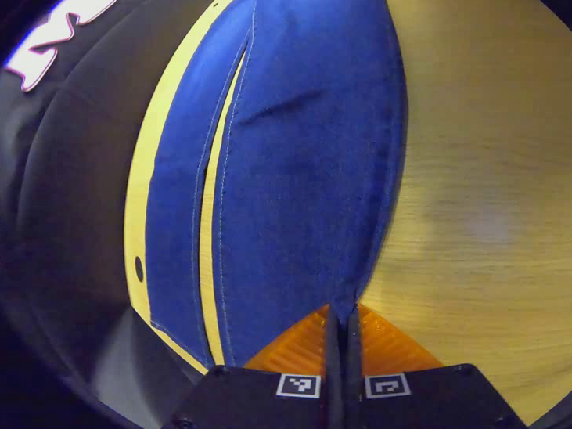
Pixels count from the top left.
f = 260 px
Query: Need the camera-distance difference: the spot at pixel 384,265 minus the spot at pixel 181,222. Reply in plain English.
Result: Roughly -167mm.
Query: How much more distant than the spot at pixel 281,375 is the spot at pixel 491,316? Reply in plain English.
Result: I'd say 26mm.
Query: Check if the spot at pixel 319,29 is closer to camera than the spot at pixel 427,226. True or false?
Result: False
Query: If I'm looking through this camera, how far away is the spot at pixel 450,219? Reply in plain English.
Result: Its depth is about 121mm.
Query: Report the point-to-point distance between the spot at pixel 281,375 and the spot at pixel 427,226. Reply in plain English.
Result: Best guess: 119mm.
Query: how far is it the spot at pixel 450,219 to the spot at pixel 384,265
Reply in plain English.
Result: Best guess: 53mm.
